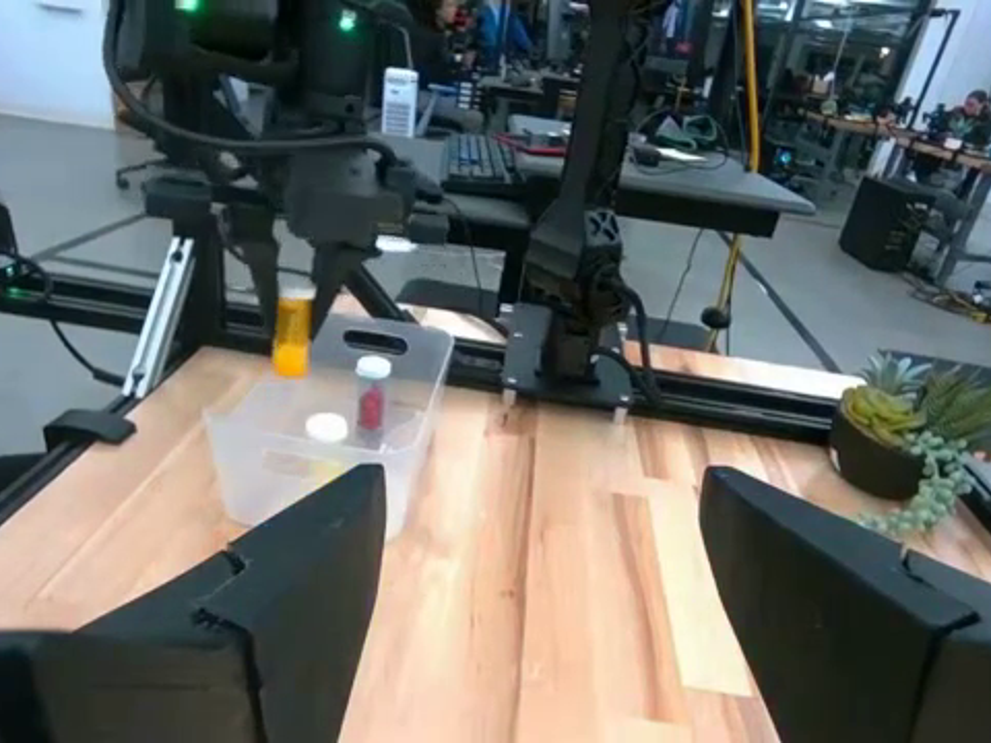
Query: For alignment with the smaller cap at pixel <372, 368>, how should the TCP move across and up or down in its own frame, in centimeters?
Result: Move the gripper 10.2 cm left and 12.0 cm down.
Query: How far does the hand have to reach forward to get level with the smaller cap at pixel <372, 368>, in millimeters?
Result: 386 mm ahead.
